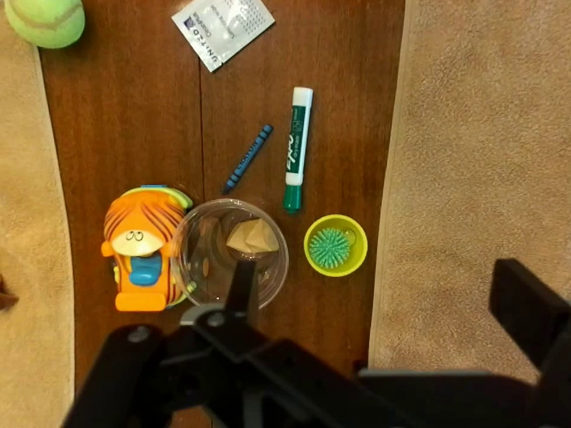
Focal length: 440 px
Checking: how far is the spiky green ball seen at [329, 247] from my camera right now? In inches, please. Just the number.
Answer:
16.0
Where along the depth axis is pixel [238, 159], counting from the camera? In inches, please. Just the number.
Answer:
17.2
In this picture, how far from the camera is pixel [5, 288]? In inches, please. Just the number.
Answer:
19.5
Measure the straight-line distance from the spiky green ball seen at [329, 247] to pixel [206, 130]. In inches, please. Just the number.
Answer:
6.7
